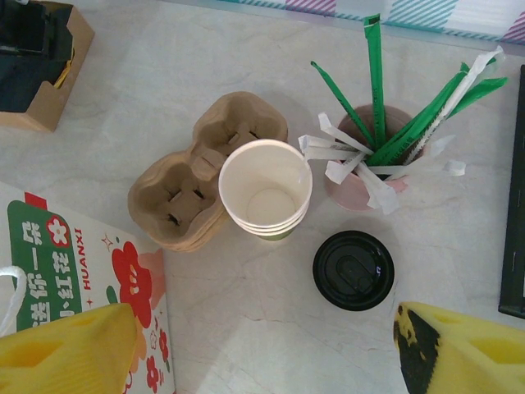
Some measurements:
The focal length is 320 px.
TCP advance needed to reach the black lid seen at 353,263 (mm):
245
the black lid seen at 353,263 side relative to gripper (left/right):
right
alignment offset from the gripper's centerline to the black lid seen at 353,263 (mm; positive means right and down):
[111, 168]
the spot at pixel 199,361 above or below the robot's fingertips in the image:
below
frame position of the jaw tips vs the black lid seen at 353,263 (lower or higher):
lower
